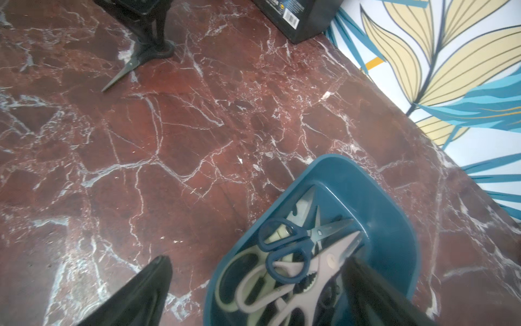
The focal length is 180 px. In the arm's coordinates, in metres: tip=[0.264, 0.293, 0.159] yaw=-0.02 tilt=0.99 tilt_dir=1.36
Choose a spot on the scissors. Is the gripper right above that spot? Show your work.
Scissors: pixel (326, 263)
Going straight down, the gripper lands at: (231, 266)
Error right in the picture ≈ 0.124 m
Error up in the picture ≈ 0.004 m
Picture right, in the arm's axes = (cos(yaw), sin(yaw)) = (cos(-0.02), sin(-0.02)) = (1.000, -0.020)
Picture up, in the arm's axes = (-sin(yaw), cos(yaw)) = (0.020, 1.000)
Move = error right * picture right + error up * picture up = 0.124 * (1.000, -0.020) + 0.004 * (0.020, 1.000) = (0.124, 0.002) m
Target = tip + move = (0.264, 0.293) + (0.124, 0.002) = (0.388, 0.295) m
Distance to move = sqrt(0.124^2 + 0.002^2) = 0.124 m
Lined up (within 0.02 m)? 0.124 >= 0.02, so no
